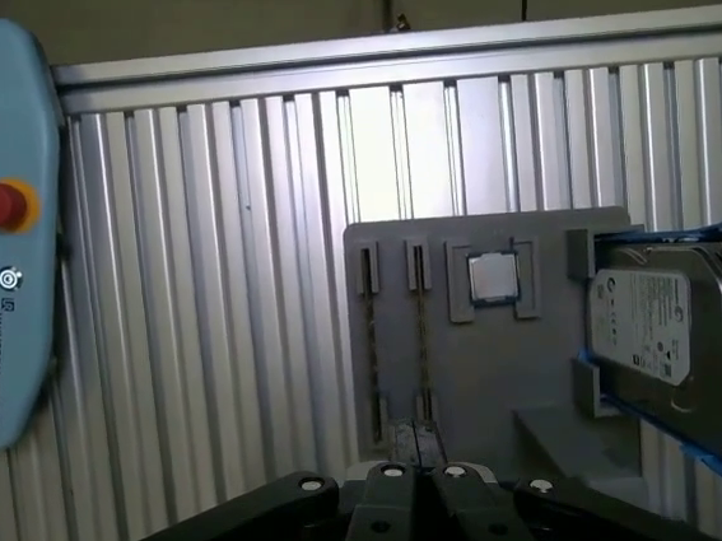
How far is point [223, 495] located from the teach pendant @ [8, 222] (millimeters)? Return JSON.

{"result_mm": 240}

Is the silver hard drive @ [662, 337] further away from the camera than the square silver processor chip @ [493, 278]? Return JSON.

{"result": false}

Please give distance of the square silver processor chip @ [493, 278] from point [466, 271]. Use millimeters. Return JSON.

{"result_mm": 19}

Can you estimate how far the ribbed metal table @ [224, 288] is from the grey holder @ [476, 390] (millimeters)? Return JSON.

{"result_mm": 200}

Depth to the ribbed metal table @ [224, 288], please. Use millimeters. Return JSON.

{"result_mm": 376}

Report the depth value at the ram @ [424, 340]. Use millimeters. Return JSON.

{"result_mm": 360}

